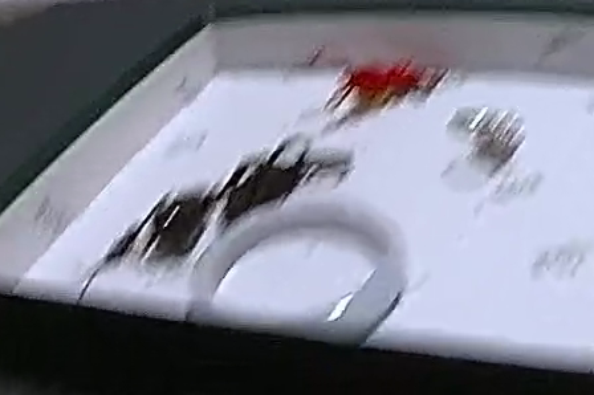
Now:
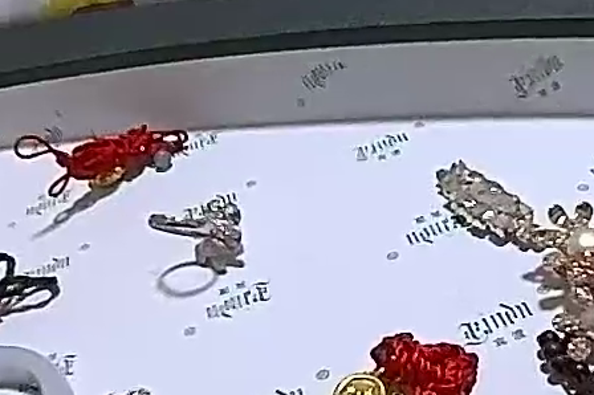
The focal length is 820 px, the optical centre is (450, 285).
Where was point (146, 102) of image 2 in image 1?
[403, 45]
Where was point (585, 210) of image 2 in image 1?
out of view
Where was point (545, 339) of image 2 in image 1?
out of view
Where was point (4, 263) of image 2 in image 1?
[300, 144]
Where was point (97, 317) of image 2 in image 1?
[393, 191]
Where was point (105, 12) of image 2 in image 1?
out of view
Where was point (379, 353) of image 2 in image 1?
out of view
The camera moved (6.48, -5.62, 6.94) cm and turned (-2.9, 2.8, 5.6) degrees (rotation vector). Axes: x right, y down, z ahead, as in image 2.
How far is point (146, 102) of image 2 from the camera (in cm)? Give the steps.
In image 1: (403, 45)
Lens distortion: too large to triangulate
Depth ≈ 29.1 cm
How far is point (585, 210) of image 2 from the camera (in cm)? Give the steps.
In image 1: out of view, so can't triangulate
Depth ≈ 22.8 cm
